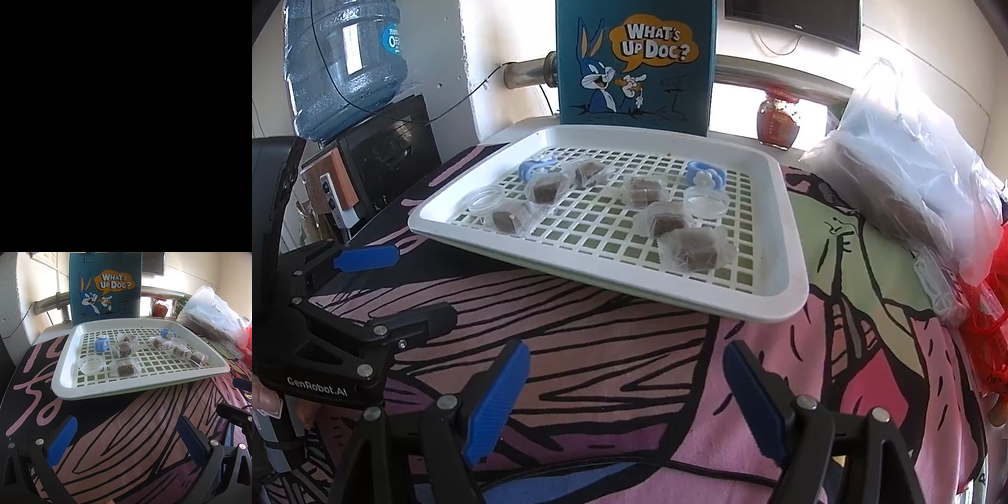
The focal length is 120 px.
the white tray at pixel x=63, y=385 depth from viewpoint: 13 cm
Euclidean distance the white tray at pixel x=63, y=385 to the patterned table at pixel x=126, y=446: 10 cm
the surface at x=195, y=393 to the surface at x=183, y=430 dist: 10 cm
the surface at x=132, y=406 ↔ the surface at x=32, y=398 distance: 16 cm
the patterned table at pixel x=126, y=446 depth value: 12 cm
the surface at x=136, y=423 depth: 14 cm
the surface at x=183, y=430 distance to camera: 9 cm
